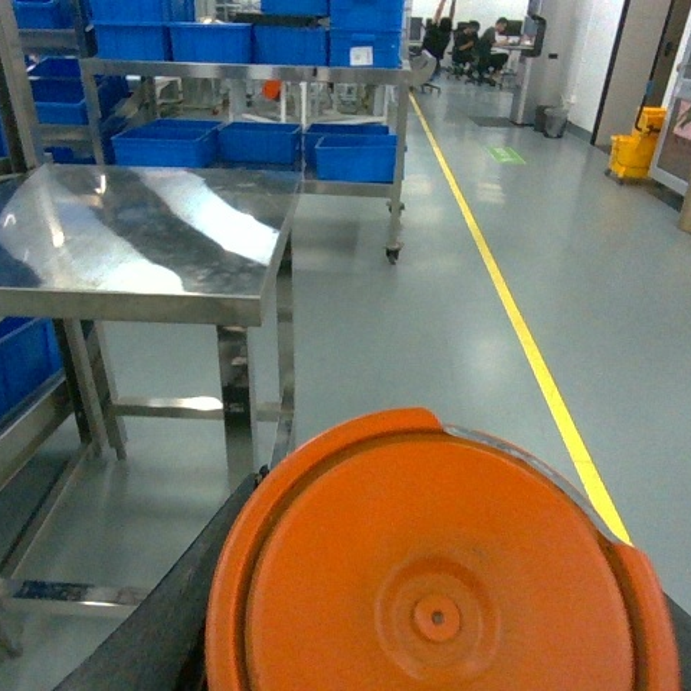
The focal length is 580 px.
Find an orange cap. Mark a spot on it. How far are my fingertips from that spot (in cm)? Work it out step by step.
Where the fingertips would meet: at (378, 489), depth ≈ 10.1 cm
Orange cap: at (439, 569), depth ≈ 6.6 cm
Ahead = object depth - fingertip depth = 6.6 - 10.1 = -3.5 cm
Right of the fingertips ≈ 0.4 cm
Down from the fingertips ≈ 0.1 cm
Total distance = √(ahead² + right² + down²) = √((-3.5)² + 0.4² + 0.1²) = 3.5 cm
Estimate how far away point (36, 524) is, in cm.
129.0
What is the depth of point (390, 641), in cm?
6.4
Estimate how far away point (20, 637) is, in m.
1.11
